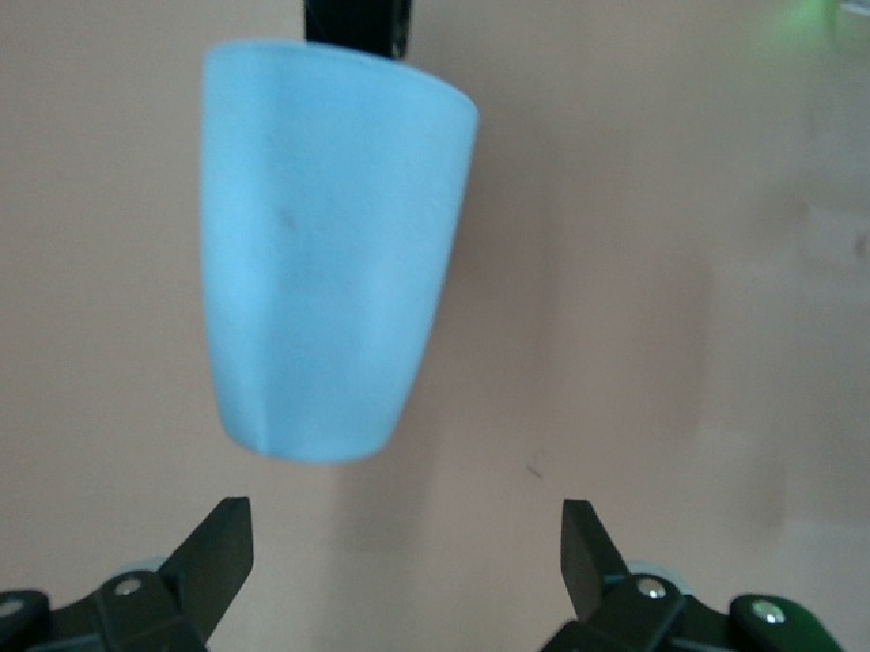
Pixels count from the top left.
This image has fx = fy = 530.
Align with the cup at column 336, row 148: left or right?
left
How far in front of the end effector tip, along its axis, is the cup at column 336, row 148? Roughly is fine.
6 centimeters
